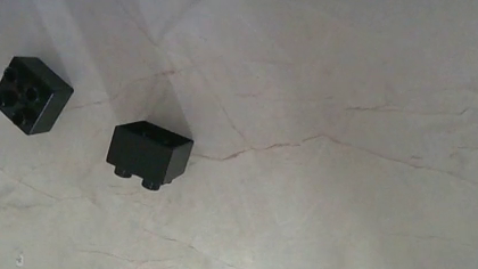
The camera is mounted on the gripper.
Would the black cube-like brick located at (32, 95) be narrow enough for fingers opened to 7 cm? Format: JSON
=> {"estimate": true}
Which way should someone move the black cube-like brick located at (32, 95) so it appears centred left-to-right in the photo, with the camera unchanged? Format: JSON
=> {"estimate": "right"}
